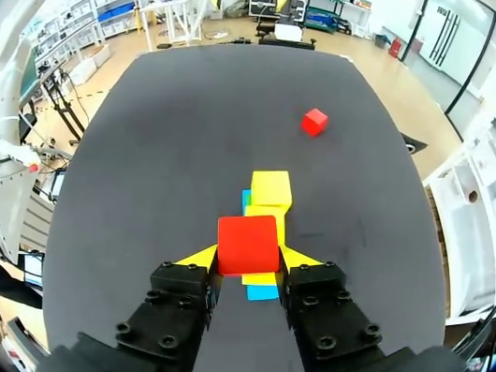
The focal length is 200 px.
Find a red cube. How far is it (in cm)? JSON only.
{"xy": [248, 244], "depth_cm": 10.0}
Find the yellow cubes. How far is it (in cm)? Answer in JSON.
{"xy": [270, 189], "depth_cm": 15.6}
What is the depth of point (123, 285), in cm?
17.4
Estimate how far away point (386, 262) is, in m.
0.205
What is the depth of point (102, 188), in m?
0.235
